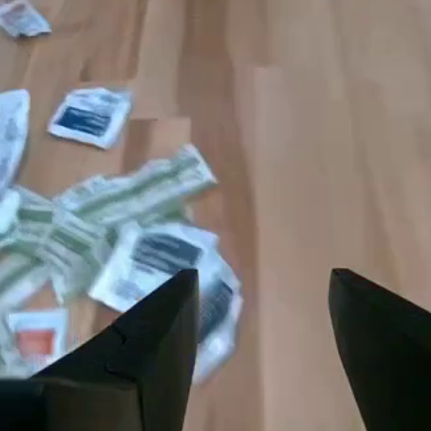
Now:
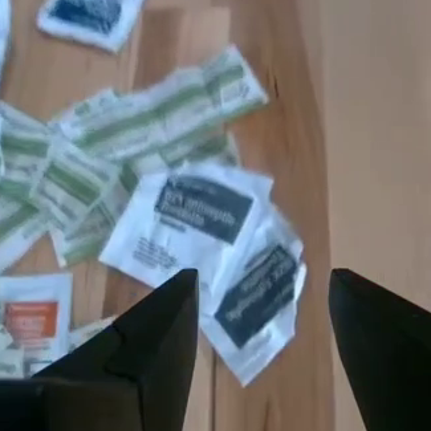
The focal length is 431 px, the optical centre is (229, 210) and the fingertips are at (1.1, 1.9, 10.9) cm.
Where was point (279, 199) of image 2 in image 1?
[222, 250]
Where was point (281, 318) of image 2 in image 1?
[225, 336]
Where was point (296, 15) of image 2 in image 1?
[237, 123]
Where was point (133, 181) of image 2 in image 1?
[115, 239]
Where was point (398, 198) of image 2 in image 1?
[308, 248]
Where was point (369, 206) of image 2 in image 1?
[287, 254]
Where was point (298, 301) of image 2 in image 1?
[237, 323]
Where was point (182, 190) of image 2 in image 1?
[151, 244]
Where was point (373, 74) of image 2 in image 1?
[290, 163]
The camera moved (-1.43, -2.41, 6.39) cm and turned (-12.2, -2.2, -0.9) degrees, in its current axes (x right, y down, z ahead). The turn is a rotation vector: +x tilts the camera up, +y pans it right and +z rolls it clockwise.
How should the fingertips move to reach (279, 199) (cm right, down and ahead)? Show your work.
Same point in image 1: (222, 250)
Lens distortion: small
With the camera's turn undone = (222, 250) rotated by (12.2, 2.2, 0.9) degrees = (239, 158)
Disparity in y = 158 − 199 = -41 px
Pixels from centre = 158 − 210 = -52 px
Depth = (focal length × move down − pixels from centre × move ahead) ÷ disparity = (431 × (-2.41) − (-52) × 6.39) ÷ (-41) = (-1038.71 − (-332.28)) ÷ (-41) = -706.43 ÷ (-41) = 17.2 cm
Right of the camera = (x − centre x) × depth ÷ focal length = (279 − 229) × 17.2 ÷ 431 = 2.0 cm
Down from the camera = (y − centre y) × depth ÷ focal length = (199 − 210) × 17.2 ÷ 431 = -0.4 cm
From the fingertips = (right, down, depth) − fingertips = (2.0, -0.4, 17.2) − (1.1, 1.9, 10.9) = (0.9, -2.3, 6.3) cm
Between the fingers? no
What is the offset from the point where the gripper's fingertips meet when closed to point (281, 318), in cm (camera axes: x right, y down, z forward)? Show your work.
Same point in image 1: (225, 336)
Lens distortion: small
With the camera's turn undone = (225, 336) rotated by (12.2, 2.2, 0.9) degrees = (240, 241)
Disparity in y = 241 − 318 = -77 px
Pixels from centre = 241 − 210 = 31 px
Depth = (focal length × move down − pixels from centre × move ahead) ÷ disparity = (431 × (-2.41) − 31 × 6.39) ÷ (-77) = (-1038.71 − 198.09) ÷ (-77) = -1236.8 ÷ (-77) = 16.1 cm
Right of the camera = (x − centre x) × depth ÷ focal length = (281 − 229) × 16.1 ÷ 431 = 1.9 cm
Down from the camera = (y − centre y) × depth ÷ focal length = (318 − 210) × 16.1 ÷ 431 = 4.0 cm
From the fingertips = (right, down, depth) − fingertips = (1.9, 4.0, 16.1) − (1.1, 1.9, 10.9) = (0.8, 2.1, 5.2) cm
Between the fingers? no
